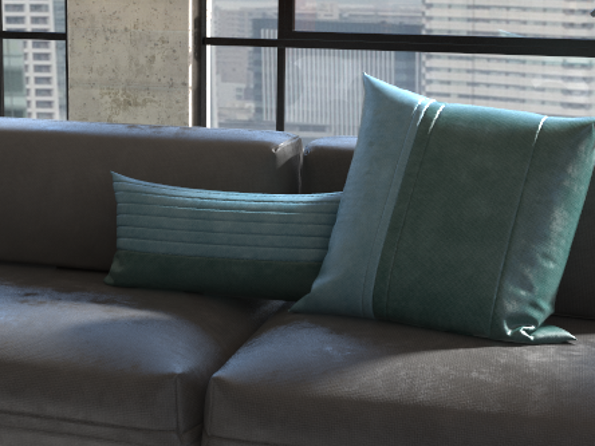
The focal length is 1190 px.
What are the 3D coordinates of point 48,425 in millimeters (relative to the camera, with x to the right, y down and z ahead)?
(-440, 357, 2113)

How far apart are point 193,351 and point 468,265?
52cm

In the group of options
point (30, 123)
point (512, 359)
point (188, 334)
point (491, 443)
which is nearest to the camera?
point (491, 443)

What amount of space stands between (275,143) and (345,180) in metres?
0.18

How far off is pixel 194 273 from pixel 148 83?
1900 millimetres

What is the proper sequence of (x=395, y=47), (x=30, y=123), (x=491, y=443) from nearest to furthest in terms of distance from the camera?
(x=491, y=443), (x=30, y=123), (x=395, y=47)

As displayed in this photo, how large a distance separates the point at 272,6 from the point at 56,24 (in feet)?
2.70

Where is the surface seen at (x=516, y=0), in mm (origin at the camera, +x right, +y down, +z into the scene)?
(721, -732, 3890)

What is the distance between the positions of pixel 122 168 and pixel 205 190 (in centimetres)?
24

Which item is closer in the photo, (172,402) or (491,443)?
(491,443)

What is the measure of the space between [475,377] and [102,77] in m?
2.58

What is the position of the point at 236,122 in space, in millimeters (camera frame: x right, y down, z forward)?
(-217, -358, 4213)

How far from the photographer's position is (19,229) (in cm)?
270

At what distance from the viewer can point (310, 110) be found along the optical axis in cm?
414

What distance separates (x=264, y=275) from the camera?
2386 mm

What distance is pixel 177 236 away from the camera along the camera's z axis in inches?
95.5

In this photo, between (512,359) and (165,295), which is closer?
(512,359)

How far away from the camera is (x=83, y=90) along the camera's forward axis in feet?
14.0

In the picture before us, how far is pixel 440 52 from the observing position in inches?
157

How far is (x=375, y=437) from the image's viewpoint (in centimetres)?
195

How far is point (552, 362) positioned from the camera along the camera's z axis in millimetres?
2029

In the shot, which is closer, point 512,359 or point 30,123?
point 512,359

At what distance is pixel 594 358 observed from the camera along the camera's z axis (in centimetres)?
205
